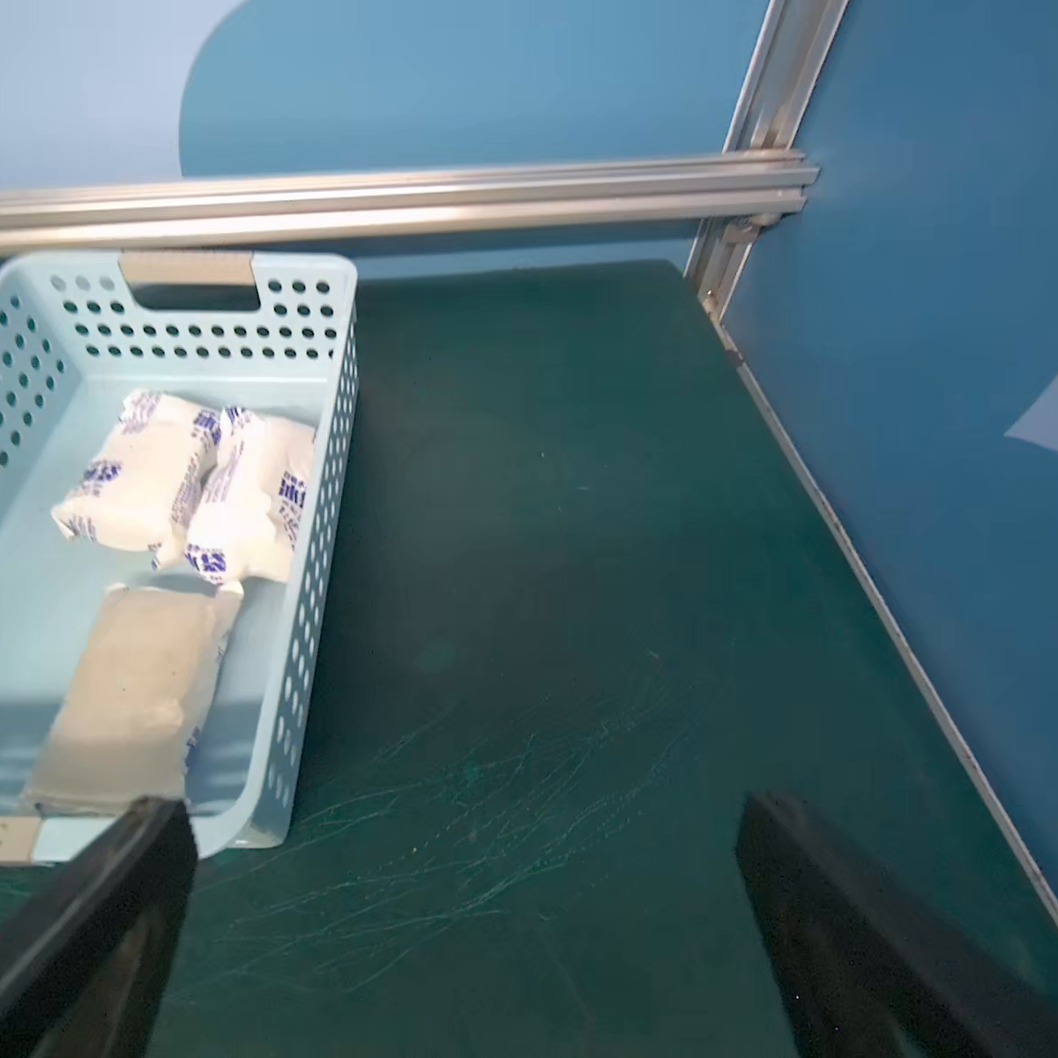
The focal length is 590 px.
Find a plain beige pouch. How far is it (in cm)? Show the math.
Position in the image: (139, 696)
Edge pixels: (73, 679), (205, 718)
Size in pixels = √((205 − 73)² + (718 − 679)²) = 138 px
Actual size ≈ 5.6 cm
Distance = focal length × actual size / size in pixels = 590 × 5.6 / 138 = 23.9 cm
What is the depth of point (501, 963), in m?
0.231
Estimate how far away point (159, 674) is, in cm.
25.8
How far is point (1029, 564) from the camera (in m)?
0.265
